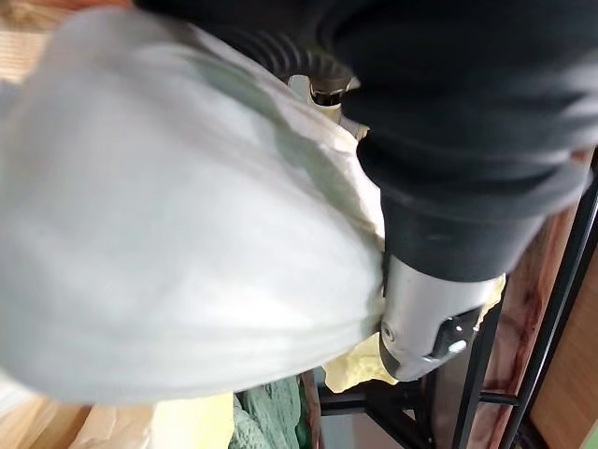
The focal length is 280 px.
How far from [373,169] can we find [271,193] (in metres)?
0.027

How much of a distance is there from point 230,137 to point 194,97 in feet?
0.041

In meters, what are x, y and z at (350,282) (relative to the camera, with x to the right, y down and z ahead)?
(0.014, 0.016, 0.093)

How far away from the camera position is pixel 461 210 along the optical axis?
6.5cm

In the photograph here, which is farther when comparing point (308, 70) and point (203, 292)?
point (308, 70)

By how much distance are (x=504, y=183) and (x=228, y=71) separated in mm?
73

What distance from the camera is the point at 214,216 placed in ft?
0.233

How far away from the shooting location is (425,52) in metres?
0.051

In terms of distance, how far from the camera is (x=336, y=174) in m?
0.091

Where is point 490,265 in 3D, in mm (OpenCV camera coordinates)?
(49, 9, 76)

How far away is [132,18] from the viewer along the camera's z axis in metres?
0.070

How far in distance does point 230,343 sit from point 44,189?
2.27 inches

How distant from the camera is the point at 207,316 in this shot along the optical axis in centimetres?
7.4

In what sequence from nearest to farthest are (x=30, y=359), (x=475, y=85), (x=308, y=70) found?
(x=475, y=85)
(x=30, y=359)
(x=308, y=70)

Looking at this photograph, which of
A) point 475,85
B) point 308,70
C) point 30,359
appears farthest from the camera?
point 308,70

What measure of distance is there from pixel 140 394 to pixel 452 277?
93 mm

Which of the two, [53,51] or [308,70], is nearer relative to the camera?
[53,51]

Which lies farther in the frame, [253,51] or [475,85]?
[253,51]

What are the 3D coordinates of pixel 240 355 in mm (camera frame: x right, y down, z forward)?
(-20, 36, 83)

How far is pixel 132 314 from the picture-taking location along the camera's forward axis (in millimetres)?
69

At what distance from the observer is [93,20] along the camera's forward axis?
0.229ft

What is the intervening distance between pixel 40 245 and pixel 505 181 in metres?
0.103

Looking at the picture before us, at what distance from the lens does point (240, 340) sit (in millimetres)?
81
